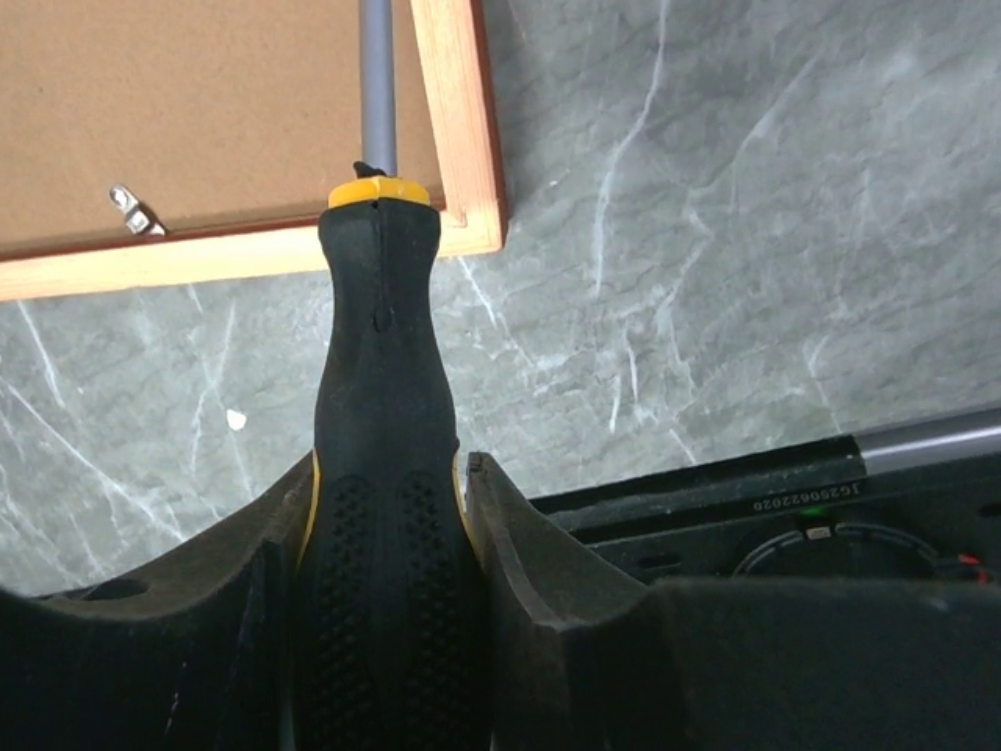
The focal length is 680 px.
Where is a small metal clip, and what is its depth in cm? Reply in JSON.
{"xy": [141, 222], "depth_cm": 21.6}
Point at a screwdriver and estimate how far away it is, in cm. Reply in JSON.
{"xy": [390, 634], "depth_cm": 8.2}
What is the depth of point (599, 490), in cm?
25.9
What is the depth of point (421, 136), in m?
0.184
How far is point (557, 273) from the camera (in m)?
0.211
